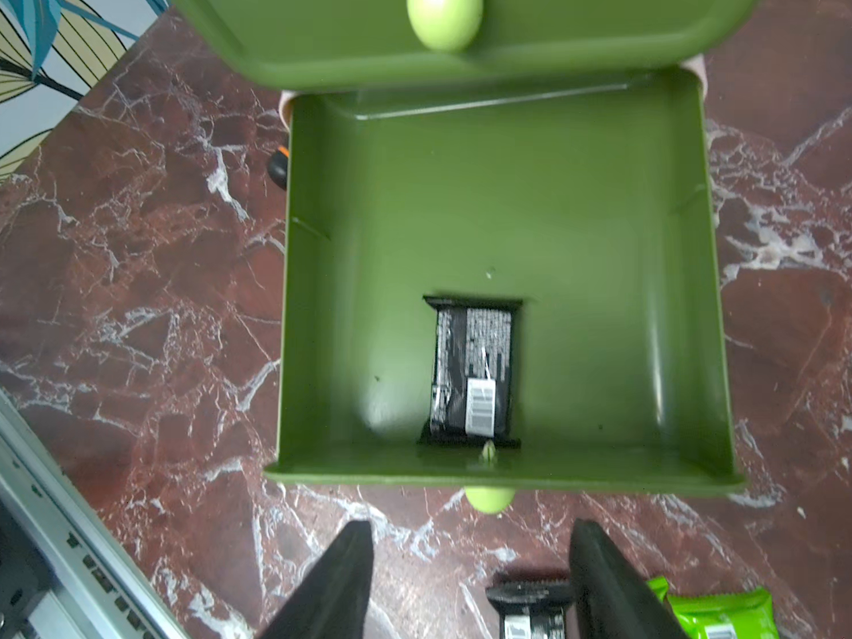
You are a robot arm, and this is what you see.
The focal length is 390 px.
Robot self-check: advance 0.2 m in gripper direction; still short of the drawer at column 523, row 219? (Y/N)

N.

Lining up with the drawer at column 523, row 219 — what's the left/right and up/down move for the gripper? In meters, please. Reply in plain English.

It needs 0.03 m to the right and 0.04 m up.

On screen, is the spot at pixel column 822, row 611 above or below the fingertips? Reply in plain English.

The spot at pixel column 822, row 611 appears below the fingertips in the photo.

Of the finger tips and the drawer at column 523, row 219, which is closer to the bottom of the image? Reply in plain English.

The finger tips are nearer the bottom of the image than the drawer at column 523, row 219.

